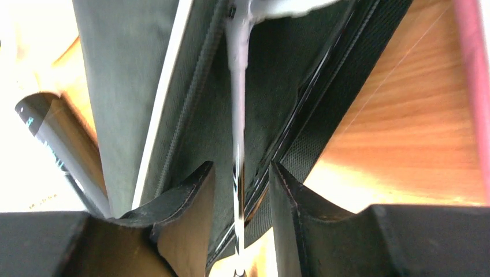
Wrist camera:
quick check: the black cover @ <315, 51> left or right of the tool tip
a. left b. right
-> b
how much distance between gripper fingers and the pink cover @ <482, 104>
a. 36.3 centimeters b. 6.4 centimeters c. 11.4 centimeters d. 20.3 centimeters
-> c
What's the approach distance from the fingertips to the black cover @ <315, 51>?
a. 1.4 centimeters b. 3.0 centimeters c. 0.3 centimeters d. 0.6 centimeters
-> b
